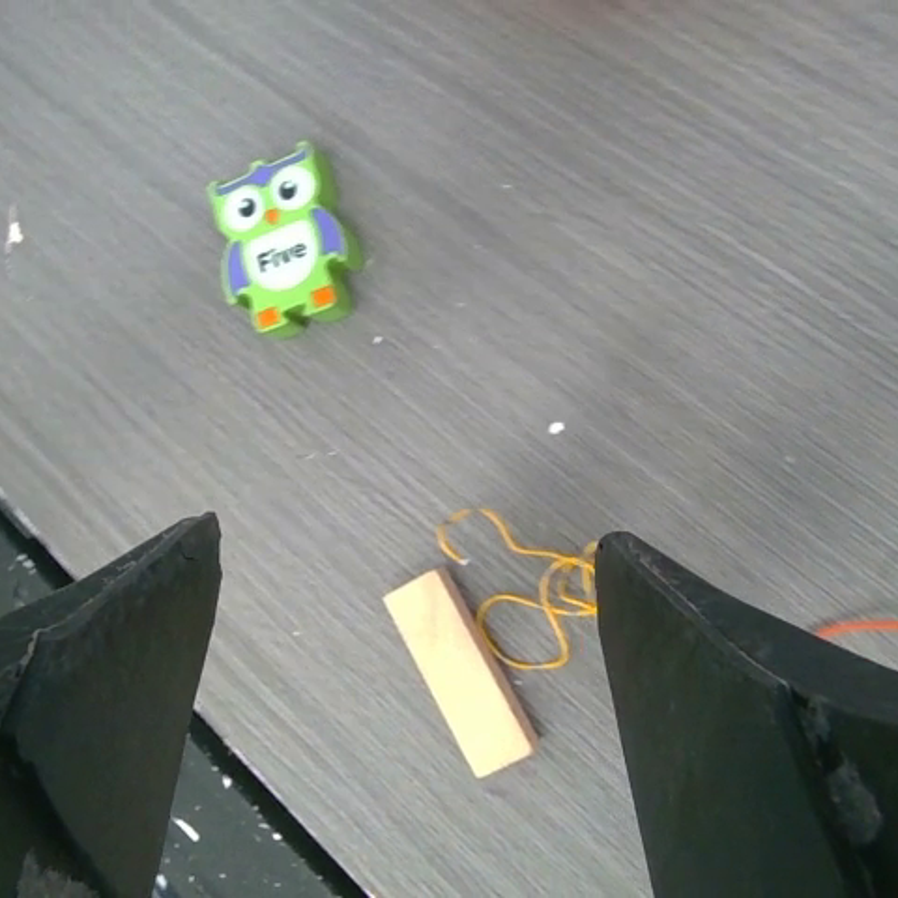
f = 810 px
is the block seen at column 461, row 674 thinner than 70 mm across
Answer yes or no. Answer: Yes
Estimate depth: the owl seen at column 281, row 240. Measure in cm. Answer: The owl seen at column 281, row 240 sits about 32.3 cm away.
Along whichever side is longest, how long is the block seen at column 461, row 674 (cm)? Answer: About 7.5 cm, I think.
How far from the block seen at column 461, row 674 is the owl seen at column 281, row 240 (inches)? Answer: Approximately 7.2 in.
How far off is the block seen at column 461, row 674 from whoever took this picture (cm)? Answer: Close to 29.8 cm.
